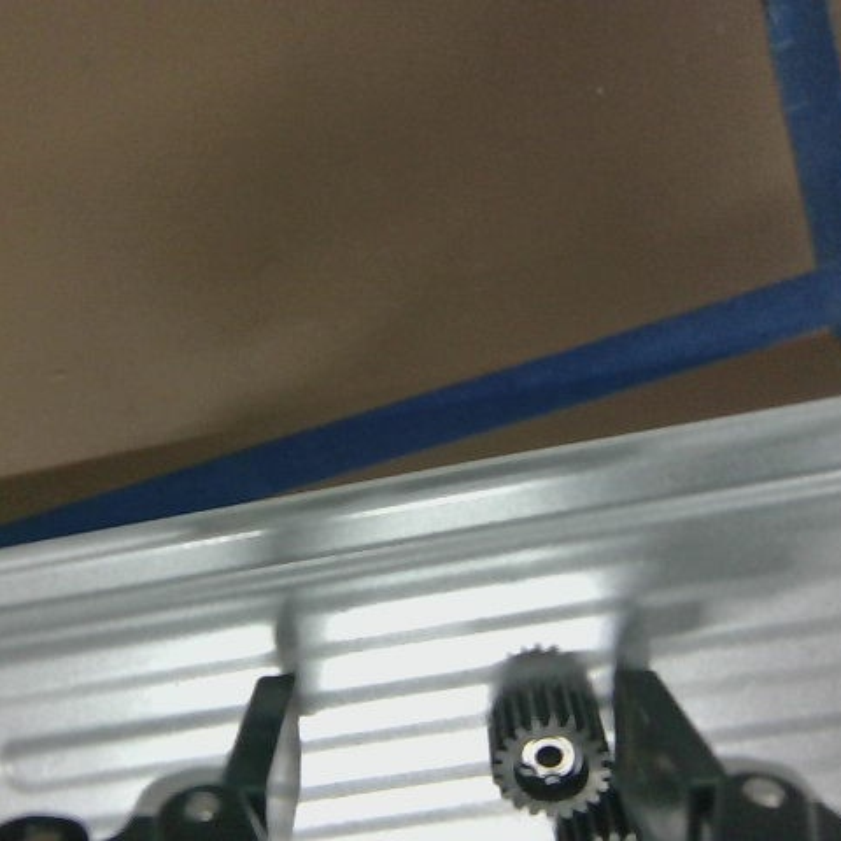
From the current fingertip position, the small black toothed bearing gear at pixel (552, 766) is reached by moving 0.018 meters right, 0.005 meters down and 0.010 meters back.
